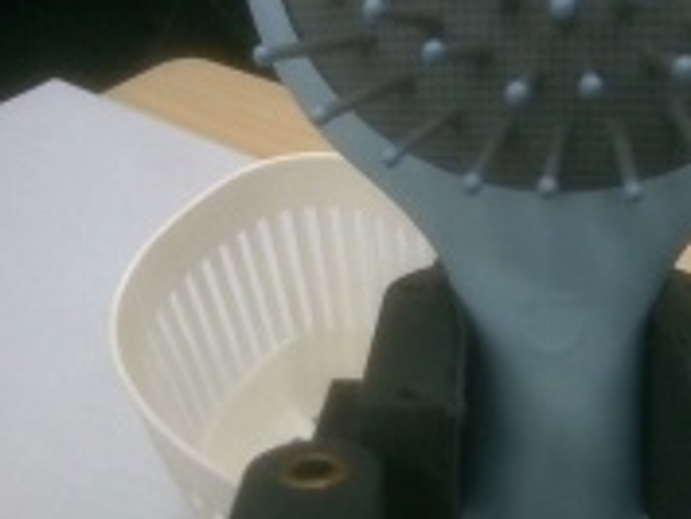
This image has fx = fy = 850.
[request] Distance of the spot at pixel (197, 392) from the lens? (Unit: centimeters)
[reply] 27.2 centimeters
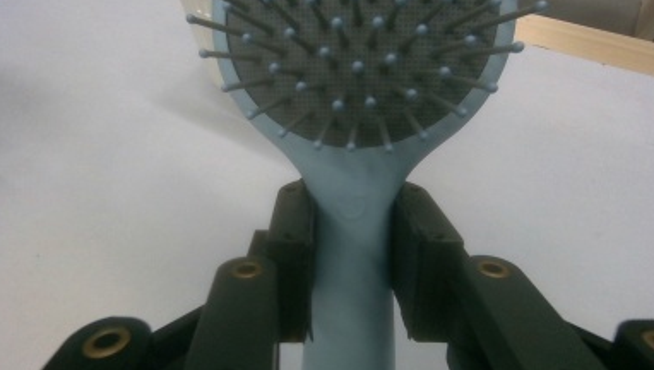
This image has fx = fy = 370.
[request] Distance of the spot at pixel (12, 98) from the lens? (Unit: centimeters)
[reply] 30.3 centimeters
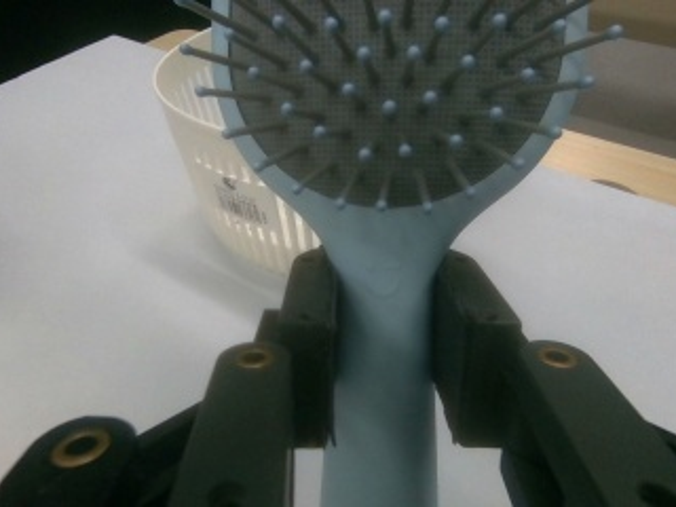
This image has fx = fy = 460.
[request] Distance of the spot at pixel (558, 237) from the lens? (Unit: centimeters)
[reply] 29.4 centimeters
